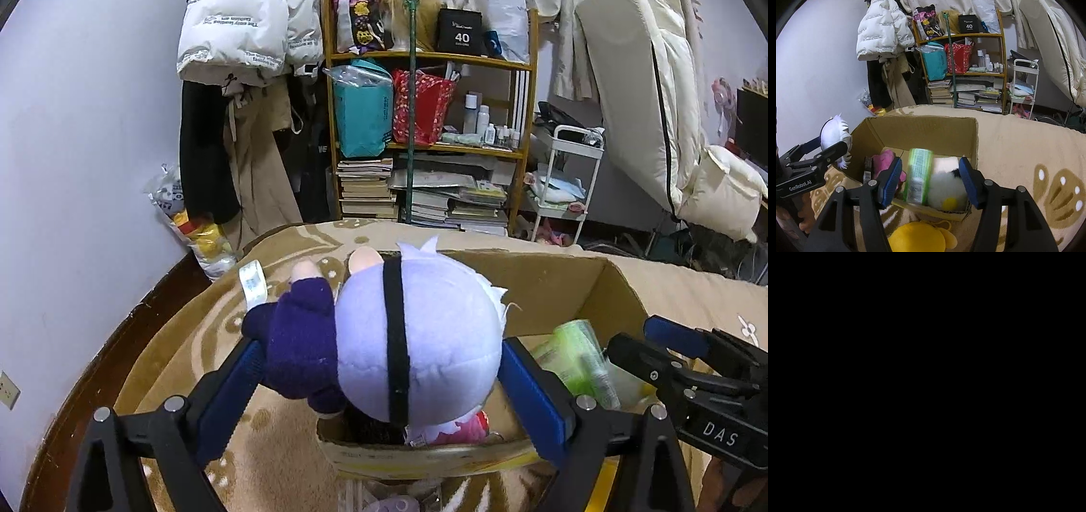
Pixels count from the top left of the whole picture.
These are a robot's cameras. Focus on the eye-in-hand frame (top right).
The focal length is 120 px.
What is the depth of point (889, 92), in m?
1.021
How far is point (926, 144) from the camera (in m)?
0.259
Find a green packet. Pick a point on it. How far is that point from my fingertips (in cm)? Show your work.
Where the fingertips would meet: at (931, 161), depth ≈ 12.9 cm
Green packet: at (919, 175), depth ≈ 14.1 cm
Ahead = object depth − fingertip depth = 14.1 − 12.9 = 1.2 cm
Right of the fingertips ≈ -1.5 cm
Down from the fingertips ≈ 2.1 cm
Straight-line distance = √(ahead² + right² + down²) = √(1.2² + (-1.5)² + 2.1²) = 2.8 cm
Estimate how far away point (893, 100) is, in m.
1.082
